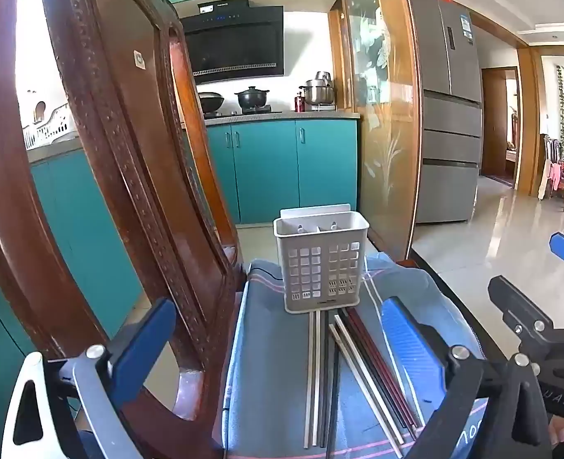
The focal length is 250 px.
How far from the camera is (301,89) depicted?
6.040 feet

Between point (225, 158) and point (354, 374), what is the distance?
1534 mm

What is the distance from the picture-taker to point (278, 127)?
1.54 metres

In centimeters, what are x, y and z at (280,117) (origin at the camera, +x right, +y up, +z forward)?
(-0.9, 71.7, 151.3)

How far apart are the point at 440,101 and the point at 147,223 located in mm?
1889

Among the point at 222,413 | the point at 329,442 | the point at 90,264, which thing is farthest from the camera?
the point at 90,264

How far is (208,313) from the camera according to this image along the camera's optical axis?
0.28 metres

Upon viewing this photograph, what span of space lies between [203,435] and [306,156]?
1.63 m

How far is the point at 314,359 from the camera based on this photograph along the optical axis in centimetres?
33.2

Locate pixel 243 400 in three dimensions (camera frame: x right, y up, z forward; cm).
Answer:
(-4.8, -21.6, 26.5)

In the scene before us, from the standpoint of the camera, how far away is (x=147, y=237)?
0.19 m

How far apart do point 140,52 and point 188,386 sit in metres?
0.36

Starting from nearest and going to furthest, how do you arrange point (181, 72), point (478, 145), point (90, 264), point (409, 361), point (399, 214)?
point (409, 361) < point (181, 72) < point (90, 264) < point (399, 214) < point (478, 145)

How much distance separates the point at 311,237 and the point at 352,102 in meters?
1.66

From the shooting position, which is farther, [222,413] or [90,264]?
[90,264]

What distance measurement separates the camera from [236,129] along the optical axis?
1.52m

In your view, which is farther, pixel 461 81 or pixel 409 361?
pixel 461 81

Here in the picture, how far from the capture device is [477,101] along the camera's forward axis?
1.32 meters

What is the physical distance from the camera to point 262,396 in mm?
274

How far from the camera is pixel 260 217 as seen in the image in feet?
5.88

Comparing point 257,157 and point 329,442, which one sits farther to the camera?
point 257,157

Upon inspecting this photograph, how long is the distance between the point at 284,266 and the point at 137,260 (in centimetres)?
24.1

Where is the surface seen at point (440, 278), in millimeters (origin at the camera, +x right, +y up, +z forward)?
(851, -260, 1149)
